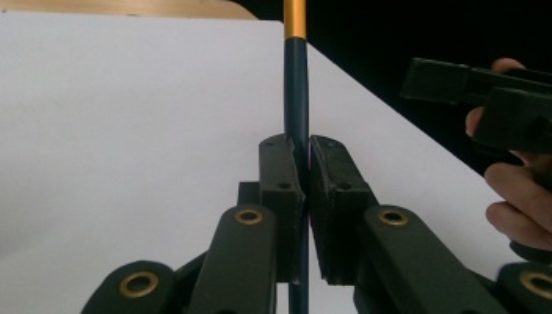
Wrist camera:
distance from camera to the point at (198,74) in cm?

Relative to the camera, the point at (198,74) sits at a depth of 33.6 centimeters.

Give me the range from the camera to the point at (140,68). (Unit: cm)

From where the picture was taken, the point at (140,68) is about 30.1 centimeters away.

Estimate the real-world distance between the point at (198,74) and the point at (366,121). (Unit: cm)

The distance from the point at (198,74) to the point at (366,121) is 21.4 centimeters.

